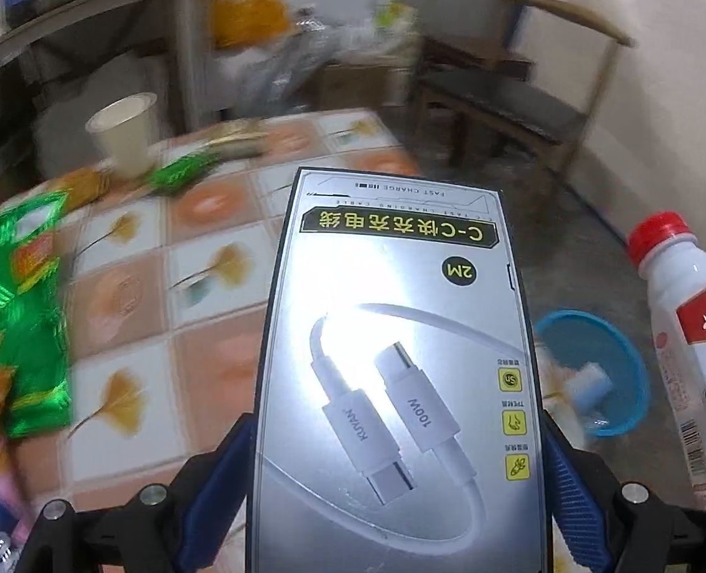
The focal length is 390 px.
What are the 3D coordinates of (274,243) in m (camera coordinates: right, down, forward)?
(-0.069, -0.038, 0.331)

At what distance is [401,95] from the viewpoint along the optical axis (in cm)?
153.3

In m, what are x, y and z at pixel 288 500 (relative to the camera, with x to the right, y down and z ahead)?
(-0.017, 0.053, 0.085)

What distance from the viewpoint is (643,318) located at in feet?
2.993

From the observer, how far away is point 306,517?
83 millimetres

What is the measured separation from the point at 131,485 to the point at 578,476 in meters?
0.237

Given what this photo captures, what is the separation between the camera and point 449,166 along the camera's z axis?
4.404 feet

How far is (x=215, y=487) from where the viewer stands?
0.077 m

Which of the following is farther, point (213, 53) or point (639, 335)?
point (213, 53)

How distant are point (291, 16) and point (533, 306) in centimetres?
176.4

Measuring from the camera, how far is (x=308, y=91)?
1.367 metres

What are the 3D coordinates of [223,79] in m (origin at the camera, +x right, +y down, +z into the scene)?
(-0.573, -0.894, 1.421)

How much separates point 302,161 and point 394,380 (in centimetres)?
37.3

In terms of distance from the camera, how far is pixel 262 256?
0.318 m

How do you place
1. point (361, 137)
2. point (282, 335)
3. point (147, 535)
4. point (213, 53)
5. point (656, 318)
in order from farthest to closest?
1. point (213, 53)
2. point (361, 137)
3. point (656, 318)
4. point (282, 335)
5. point (147, 535)

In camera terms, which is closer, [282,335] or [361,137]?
[282,335]

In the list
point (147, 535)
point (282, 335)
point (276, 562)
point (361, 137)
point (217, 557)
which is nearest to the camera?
point (147, 535)

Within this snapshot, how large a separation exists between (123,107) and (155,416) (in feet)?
1.190

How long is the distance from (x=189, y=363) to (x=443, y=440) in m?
0.207

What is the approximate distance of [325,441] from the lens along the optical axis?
0.305ft

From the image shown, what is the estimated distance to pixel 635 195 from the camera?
1041 millimetres

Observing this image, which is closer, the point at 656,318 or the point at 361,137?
the point at 656,318

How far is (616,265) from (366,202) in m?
1.266
